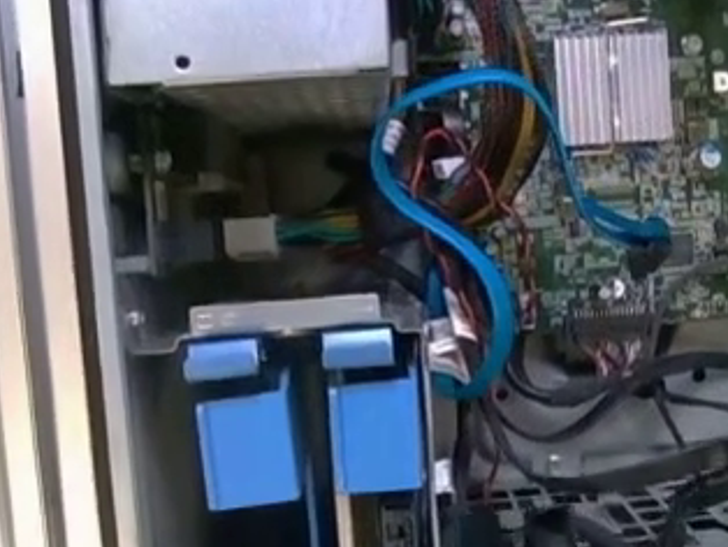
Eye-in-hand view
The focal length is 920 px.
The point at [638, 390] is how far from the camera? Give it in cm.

Approx. 35.1 cm.

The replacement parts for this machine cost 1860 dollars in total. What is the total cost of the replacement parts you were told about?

The replacement parts cost 1860 dollars in total.

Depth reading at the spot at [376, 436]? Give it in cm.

Approx. 21.7 cm.

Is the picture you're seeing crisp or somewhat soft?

Somewhat soft and blurry

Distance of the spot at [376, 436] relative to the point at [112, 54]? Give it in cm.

Approx. 10.4 cm.

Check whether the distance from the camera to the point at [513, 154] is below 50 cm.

Yep.

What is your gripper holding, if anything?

Nothing that can be seen

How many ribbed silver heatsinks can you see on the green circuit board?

One

